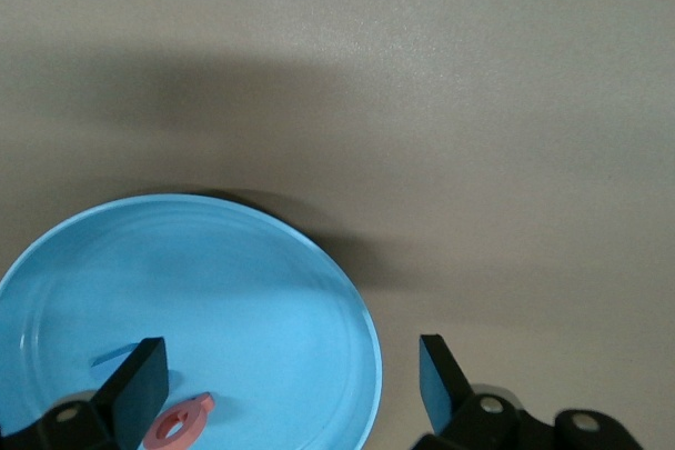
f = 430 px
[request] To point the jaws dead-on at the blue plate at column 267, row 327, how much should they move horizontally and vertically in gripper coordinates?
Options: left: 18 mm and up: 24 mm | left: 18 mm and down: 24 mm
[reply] left: 18 mm and down: 24 mm
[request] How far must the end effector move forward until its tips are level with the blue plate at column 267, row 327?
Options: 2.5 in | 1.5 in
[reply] 2.5 in
